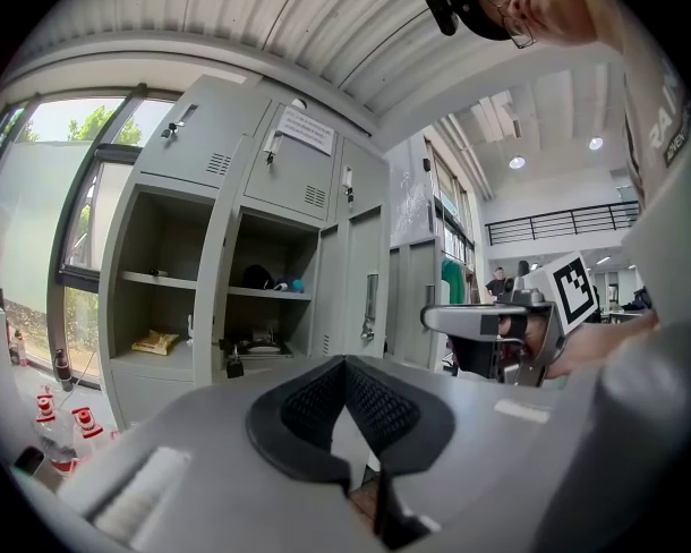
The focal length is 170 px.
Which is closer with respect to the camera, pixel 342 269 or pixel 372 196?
pixel 342 269

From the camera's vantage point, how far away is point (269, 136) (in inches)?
16.53

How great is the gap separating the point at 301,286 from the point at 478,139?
5843 millimetres

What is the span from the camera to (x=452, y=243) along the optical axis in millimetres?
3231

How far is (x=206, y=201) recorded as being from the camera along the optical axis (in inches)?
13.56

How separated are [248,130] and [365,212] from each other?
44.9 centimetres

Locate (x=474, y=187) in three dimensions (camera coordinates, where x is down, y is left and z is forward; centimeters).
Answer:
(-286.3, -414.0, 435.7)

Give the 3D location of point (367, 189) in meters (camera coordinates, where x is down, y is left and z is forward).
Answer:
(-0.364, -0.093, 0.667)

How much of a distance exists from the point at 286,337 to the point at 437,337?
23.10 inches

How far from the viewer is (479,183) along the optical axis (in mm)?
4233

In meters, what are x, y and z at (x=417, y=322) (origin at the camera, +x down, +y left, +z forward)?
(0.154, -0.240, 0.535)

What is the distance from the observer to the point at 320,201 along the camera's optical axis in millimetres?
529

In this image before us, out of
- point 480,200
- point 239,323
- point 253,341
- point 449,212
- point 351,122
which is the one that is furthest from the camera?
point 480,200

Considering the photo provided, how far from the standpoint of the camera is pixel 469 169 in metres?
3.87

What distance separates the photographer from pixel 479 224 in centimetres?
423.5

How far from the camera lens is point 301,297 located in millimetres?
534

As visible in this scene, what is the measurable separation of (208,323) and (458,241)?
4.42m

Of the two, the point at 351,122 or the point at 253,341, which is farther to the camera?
the point at 351,122

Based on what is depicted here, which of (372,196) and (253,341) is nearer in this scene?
(253,341)

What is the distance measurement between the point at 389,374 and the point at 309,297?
0.47 meters

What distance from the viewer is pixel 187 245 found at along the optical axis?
20.21 inches

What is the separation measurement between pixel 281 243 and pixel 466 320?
2.413 ft

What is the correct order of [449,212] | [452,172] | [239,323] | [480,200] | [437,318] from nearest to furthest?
[437,318], [239,323], [449,212], [452,172], [480,200]
